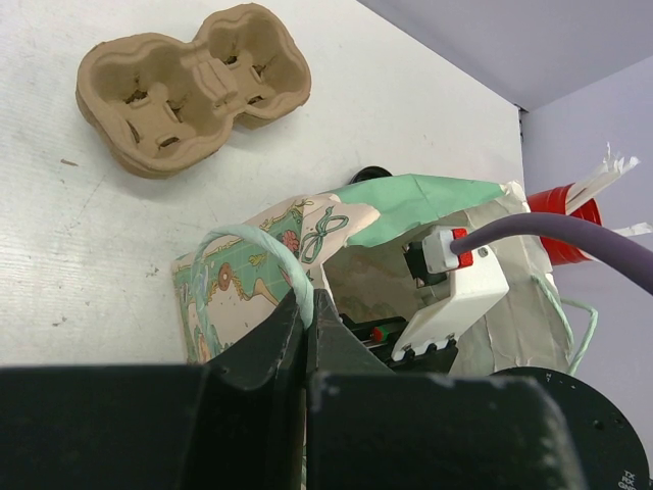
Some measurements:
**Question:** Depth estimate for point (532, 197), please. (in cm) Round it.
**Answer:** 55

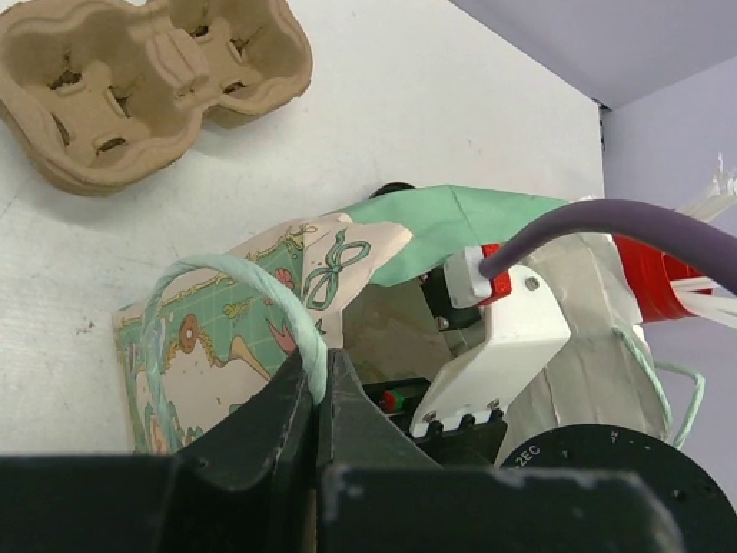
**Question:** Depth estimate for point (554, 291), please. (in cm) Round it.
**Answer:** 26

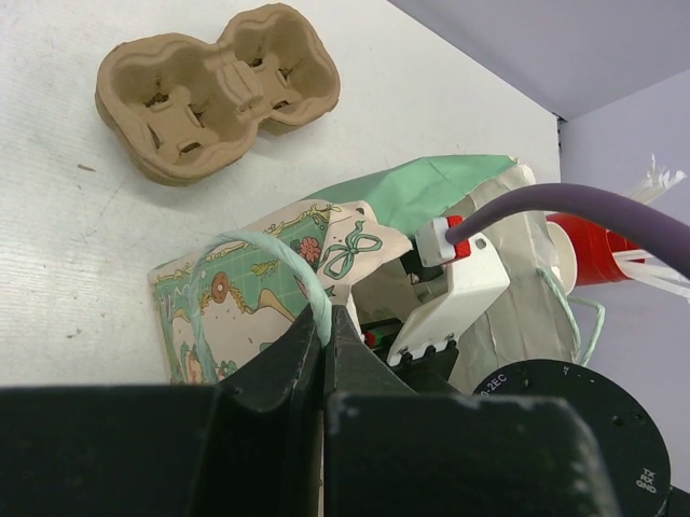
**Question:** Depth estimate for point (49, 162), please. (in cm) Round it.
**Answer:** 32

